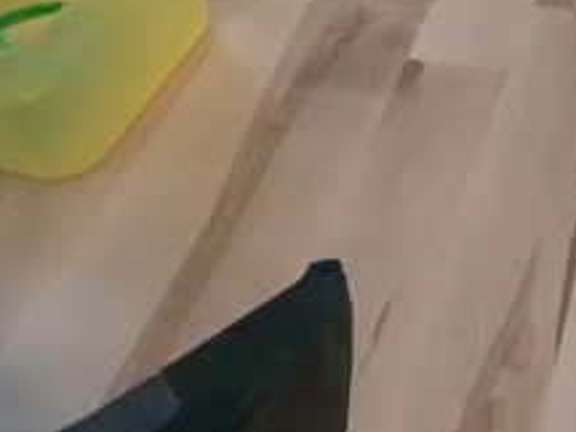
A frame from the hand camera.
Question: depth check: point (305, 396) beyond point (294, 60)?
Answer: nope

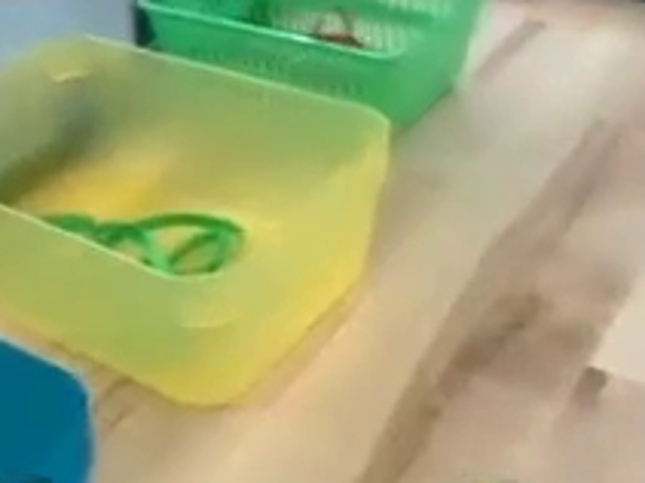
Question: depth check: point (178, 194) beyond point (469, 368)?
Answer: yep

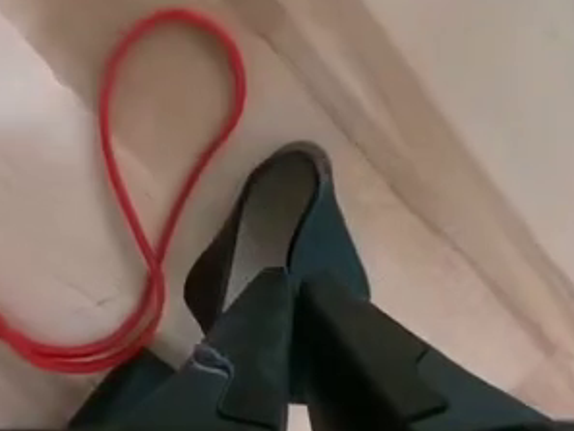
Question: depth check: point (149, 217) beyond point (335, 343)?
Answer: yep

